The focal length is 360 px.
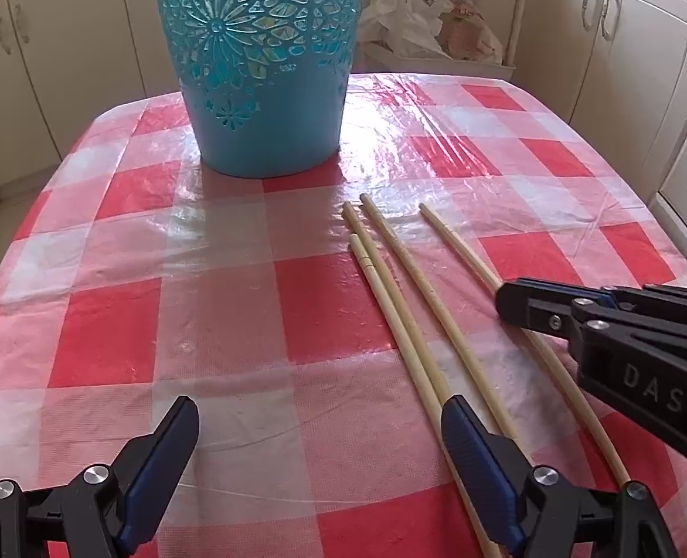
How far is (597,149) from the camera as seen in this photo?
0.697m

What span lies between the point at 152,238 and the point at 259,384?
10.7cm

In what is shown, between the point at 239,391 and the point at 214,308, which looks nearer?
the point at 239,391

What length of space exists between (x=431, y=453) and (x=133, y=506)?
0.318 feet

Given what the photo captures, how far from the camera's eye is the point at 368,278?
16.5 centimetres

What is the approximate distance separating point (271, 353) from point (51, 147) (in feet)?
4.125

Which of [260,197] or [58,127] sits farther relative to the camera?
[58,127]

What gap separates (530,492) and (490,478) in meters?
0.013

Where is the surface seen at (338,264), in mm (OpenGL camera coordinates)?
(-2, 7, -171)

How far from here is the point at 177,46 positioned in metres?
0.152

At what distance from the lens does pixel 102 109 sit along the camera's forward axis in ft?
2.710

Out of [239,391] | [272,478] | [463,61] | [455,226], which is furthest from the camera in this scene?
[463,61]

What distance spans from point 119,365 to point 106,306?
3.5cm

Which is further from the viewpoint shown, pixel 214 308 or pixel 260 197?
pixel 260 197

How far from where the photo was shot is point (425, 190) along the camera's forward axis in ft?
0.703

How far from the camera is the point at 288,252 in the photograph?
0.575ft

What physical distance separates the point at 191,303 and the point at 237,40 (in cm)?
12.9

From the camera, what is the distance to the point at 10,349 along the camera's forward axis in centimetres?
12.2

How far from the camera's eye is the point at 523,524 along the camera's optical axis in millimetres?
57

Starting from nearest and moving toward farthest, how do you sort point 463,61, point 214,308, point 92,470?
point 92,470, point 214,308, point 463,61

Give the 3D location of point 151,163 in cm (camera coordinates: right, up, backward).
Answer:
(-13.7, 8.7, -22.6)

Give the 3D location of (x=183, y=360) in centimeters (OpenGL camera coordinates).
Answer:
(-6.4, -3.2, -13.3)

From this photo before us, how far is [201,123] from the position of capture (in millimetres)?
193
